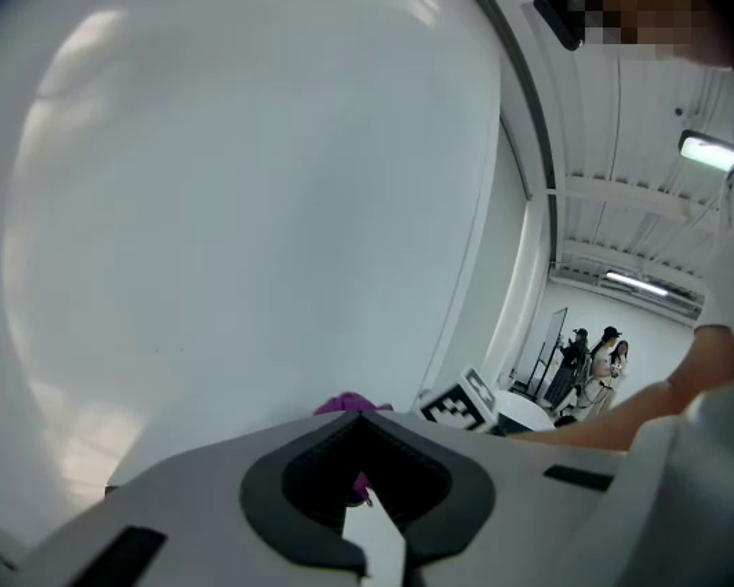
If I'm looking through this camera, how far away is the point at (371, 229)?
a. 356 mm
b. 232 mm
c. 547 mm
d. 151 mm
a
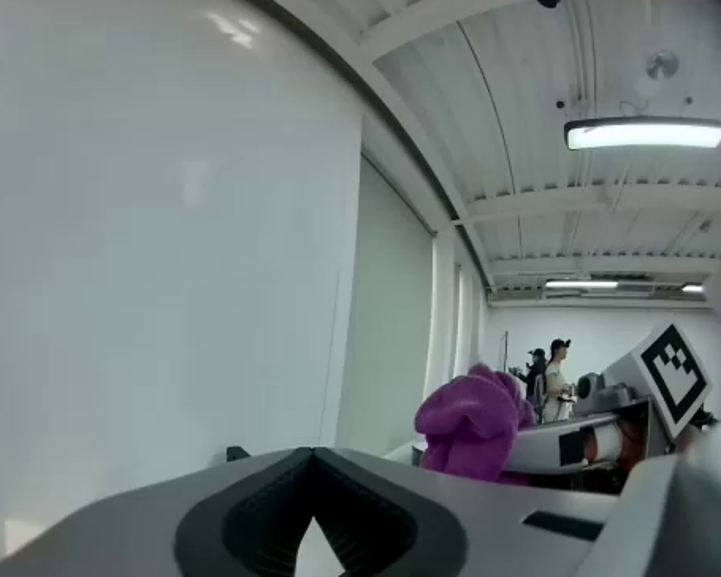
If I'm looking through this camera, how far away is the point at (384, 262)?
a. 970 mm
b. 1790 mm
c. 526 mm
b
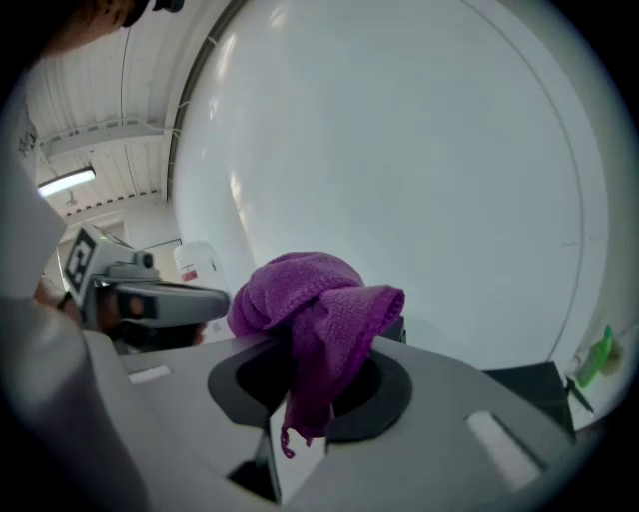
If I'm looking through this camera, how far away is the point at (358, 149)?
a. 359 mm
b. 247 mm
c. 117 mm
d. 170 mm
b
